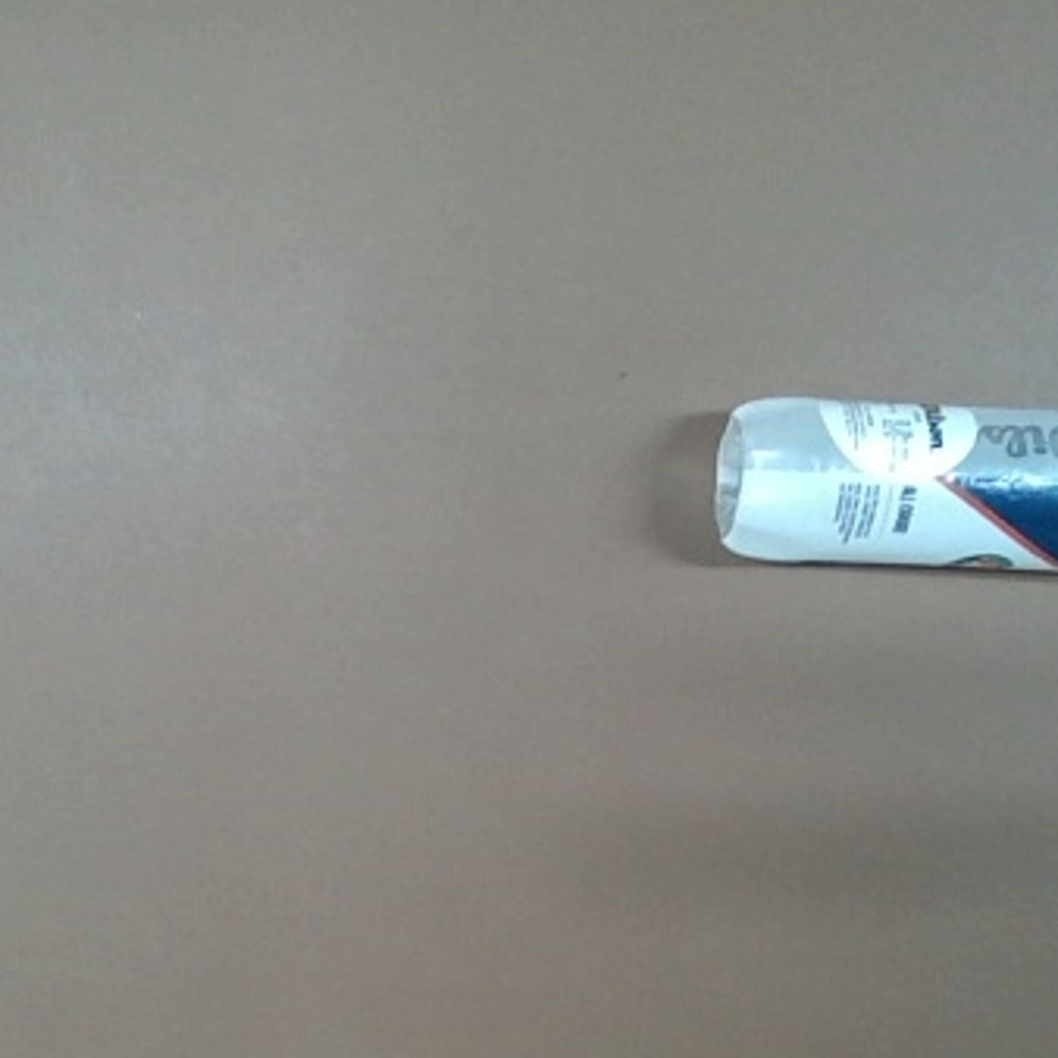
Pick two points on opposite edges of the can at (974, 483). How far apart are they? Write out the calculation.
Actual size ≈ 7.2 cm
Opposite edges: (971, 568), (977, 409)
Size in the image = √((977 − 971)² + (568 − 409)²) = 159 px
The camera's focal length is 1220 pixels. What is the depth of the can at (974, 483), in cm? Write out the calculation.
Depth = focal length × actual size / size in the image = 1220 × 7.2 / 159 = 55.2 cm
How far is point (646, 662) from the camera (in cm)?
62.8
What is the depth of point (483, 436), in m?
0.614
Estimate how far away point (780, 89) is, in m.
0.580
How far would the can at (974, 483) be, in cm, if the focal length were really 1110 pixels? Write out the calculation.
Depth = focal length × actual size / size in the image = 1110 × 7.2 / 159 = 50.3 cm
